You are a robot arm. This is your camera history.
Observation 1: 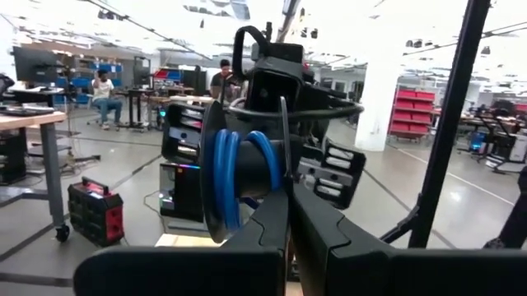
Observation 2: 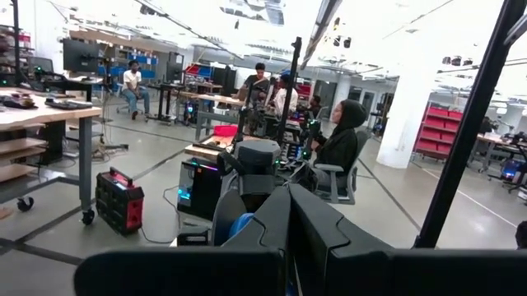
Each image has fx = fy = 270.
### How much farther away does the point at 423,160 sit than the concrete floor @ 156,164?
2.31 meters

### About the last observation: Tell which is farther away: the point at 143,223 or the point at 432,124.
The point at 432,124

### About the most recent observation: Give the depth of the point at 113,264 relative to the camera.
0.04 meters

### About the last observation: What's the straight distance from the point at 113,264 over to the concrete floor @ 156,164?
4.10 meters

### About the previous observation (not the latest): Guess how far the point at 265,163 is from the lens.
0.13 meters

